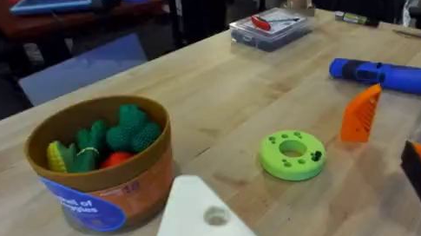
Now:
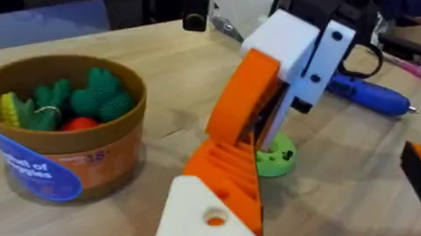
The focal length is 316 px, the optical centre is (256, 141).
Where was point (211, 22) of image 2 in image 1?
[231, 36]
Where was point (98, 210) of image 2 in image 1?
[143, 234]
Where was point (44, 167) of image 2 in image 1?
[89, 203]
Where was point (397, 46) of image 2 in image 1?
out of view
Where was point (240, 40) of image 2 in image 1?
[261, 47]
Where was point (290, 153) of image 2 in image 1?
[318, 153]
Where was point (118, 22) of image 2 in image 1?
[154, 51]
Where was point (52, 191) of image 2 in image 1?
[101, 223]
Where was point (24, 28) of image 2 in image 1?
[73, 74]
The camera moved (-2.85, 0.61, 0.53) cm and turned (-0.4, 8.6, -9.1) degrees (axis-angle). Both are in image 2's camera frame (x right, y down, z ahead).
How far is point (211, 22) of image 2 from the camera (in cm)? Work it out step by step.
Same point in image 1: (231, 36)
Lens distortion: small
Without the rotation = (231, 36) rotated by (0.4, -8.6, 9.1) degrees = (200, 25)
Shift in x = 200 - 211 = -11 px
Pixels from centre = 200 - 256 = -56 px
Depth = (focal length * move right - pixels from centre * move ahead) / shift = (316 * (-2.85) - (-56) * 0.53) / (-11) = (-900.6 - (-29.68)) / (-11) = -870.92 / (-11) = 79.2 cm
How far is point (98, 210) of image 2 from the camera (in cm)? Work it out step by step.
Same point in image 1: (143, 234)
Lens distortion: small
Without the rotation = (143, 234) rotated by (0.4, -8.6, 9.1) degrees = (72, 214)
Shift in x = 72 - 98 = -26 px
Pixels from centre = 72 - 256 = -184 px
Depth = (focal length * move right - pixels from centre * move ahead) / shift = (316 * (-2.85) - (-184) * 0.53) / (-26) = (-900.6 - (-97.52)) / (-26) = -803.08 / (-26) = 30.9 cm
